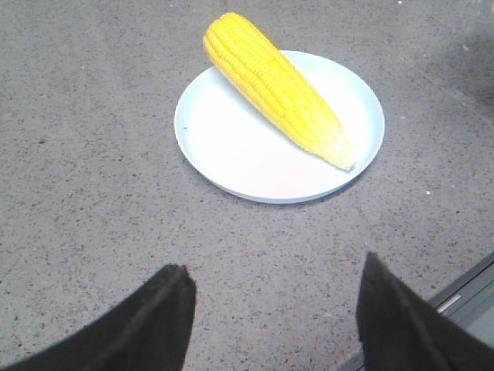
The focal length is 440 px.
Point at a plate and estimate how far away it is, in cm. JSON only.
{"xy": [228, 141], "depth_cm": 39.1}
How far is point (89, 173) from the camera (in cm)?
37.3
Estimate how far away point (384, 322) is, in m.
0.104
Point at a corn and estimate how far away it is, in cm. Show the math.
Pixel: (238, 48)
Edge pixels: (212, 23), (354, 165)
Apparent size = √((354 - 212)² + (165 - 23)²) = 201 px
True size ≈ 18.1 cm
Depth = focal length · true size / apparent size = 440 · 18.1 / 201 = 39.6 cm
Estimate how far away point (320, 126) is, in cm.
36.2
